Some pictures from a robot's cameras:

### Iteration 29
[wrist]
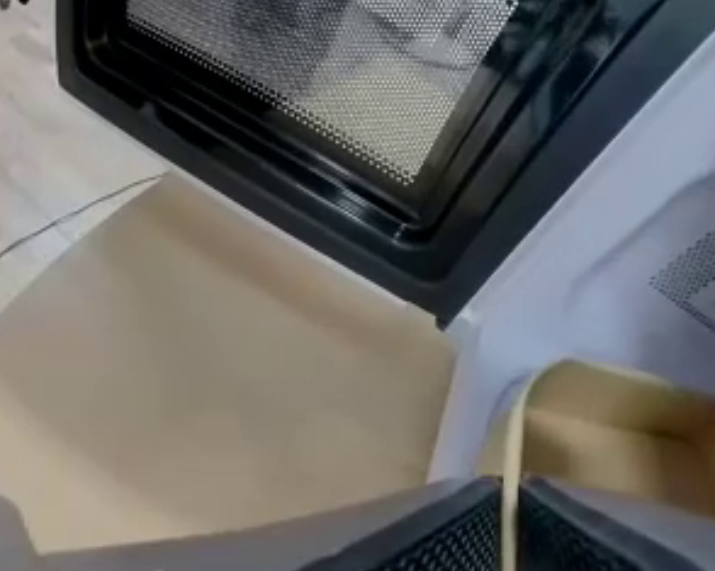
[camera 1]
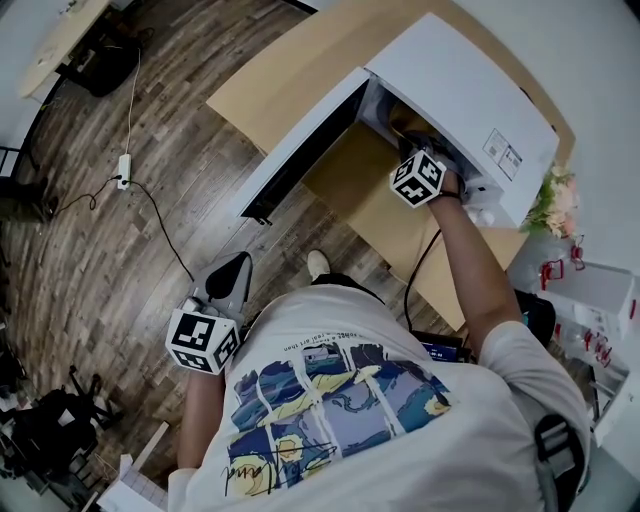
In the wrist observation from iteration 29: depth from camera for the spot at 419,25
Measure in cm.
13.9
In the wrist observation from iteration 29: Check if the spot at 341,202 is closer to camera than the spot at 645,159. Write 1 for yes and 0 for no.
0

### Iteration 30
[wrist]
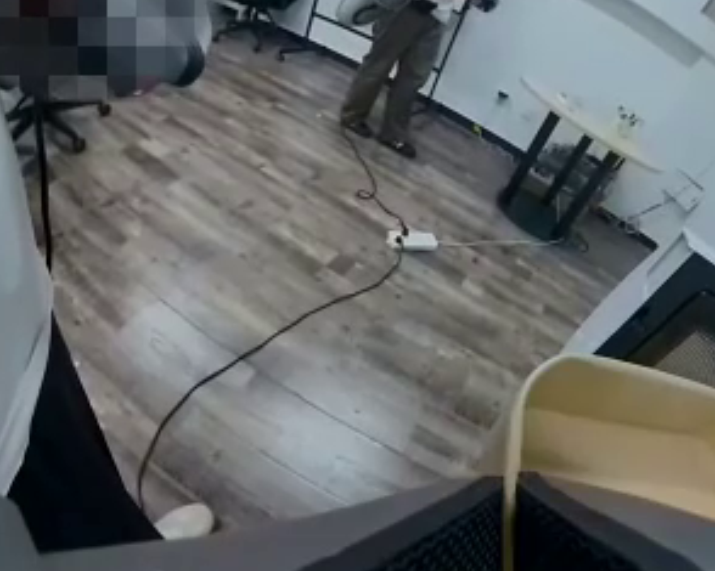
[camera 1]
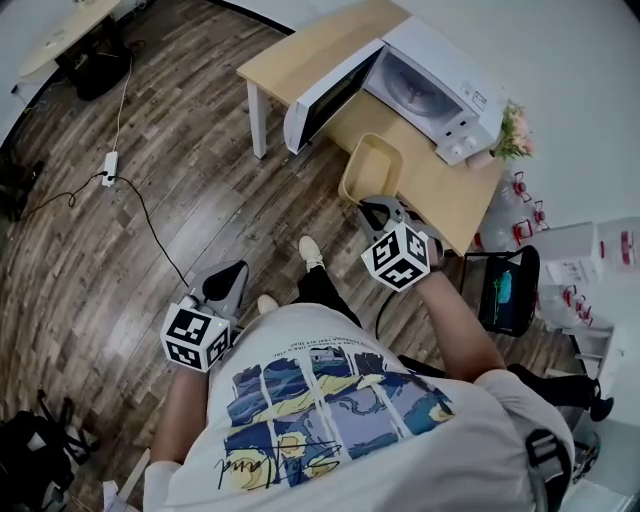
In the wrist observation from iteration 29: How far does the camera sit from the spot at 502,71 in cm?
13.2
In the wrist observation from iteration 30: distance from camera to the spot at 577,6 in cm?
182.0
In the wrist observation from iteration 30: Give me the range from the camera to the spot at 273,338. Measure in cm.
124.6
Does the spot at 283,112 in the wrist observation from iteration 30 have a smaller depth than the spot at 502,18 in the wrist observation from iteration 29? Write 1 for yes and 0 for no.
0
